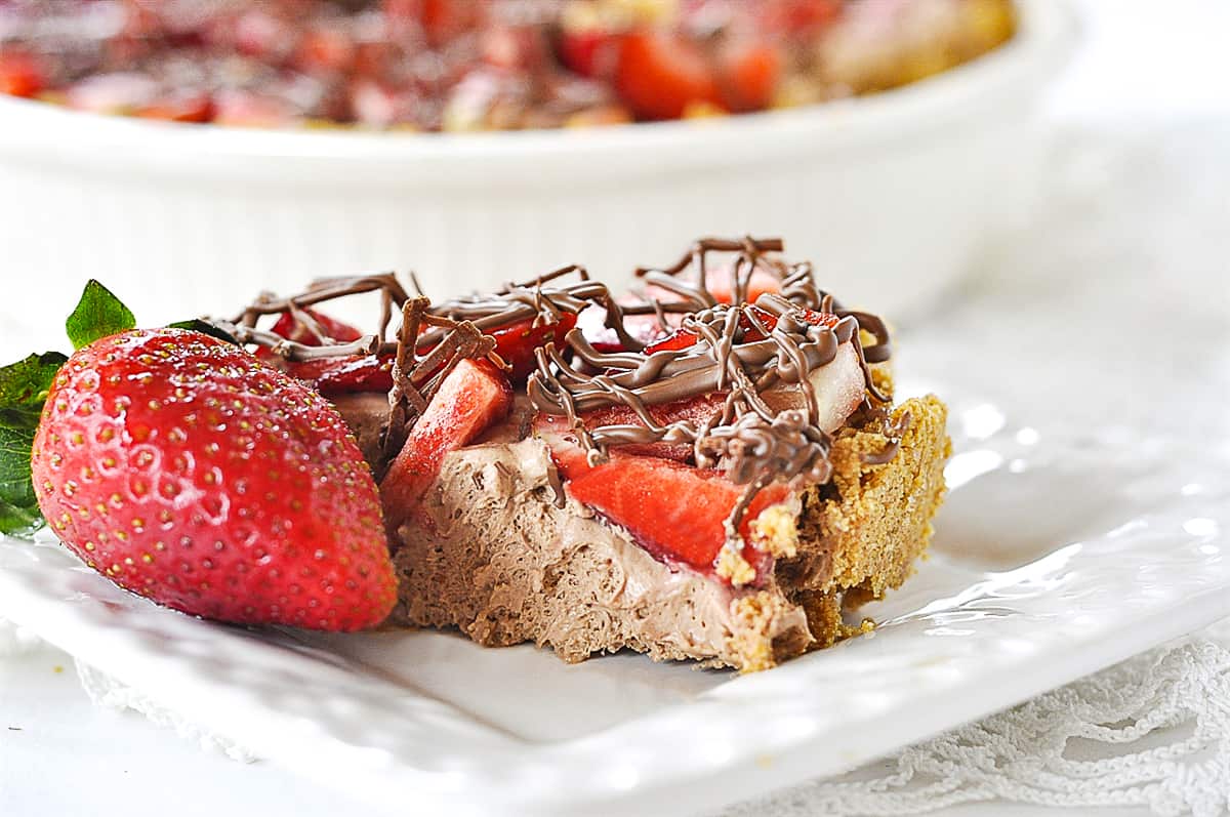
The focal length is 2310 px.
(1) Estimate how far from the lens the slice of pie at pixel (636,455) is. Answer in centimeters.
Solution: roughly 26.0 cm
